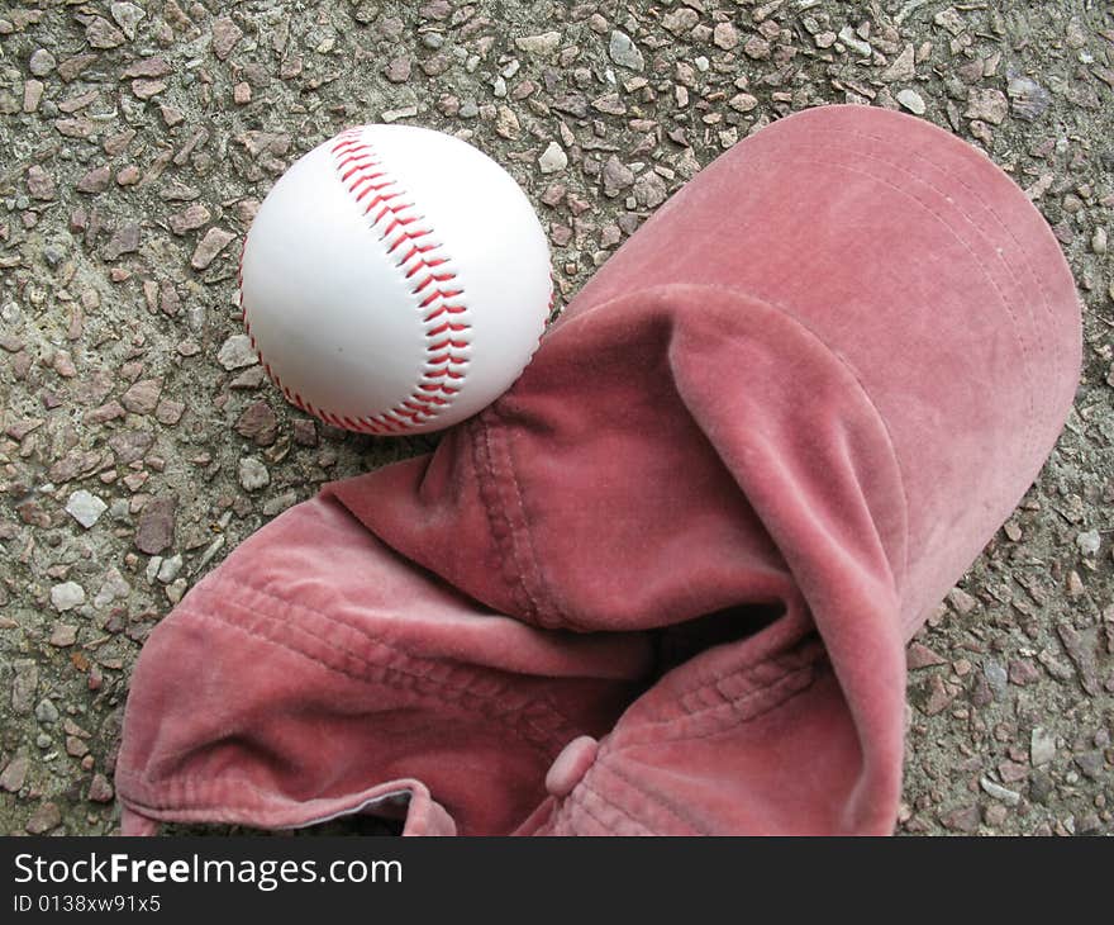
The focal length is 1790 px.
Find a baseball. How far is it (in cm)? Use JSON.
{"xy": [394, 280], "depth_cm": 41.3}
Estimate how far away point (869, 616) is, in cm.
40.7
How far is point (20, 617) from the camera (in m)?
0.49
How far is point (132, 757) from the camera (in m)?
0.45
